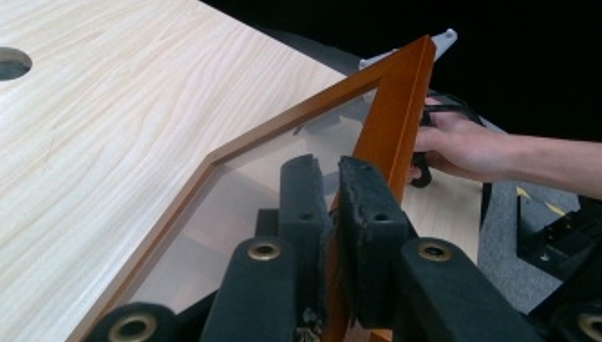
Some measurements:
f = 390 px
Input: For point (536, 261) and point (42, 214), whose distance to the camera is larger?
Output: point (536, 261)
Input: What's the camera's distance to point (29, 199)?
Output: 30.3 centimetres
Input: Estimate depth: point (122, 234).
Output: 31.2 centimetres
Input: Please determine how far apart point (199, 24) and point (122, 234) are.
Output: 31.0 centimetres
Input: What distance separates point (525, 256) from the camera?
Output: 143.9 centimetres
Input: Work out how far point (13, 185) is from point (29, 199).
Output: 1.9 centimetres
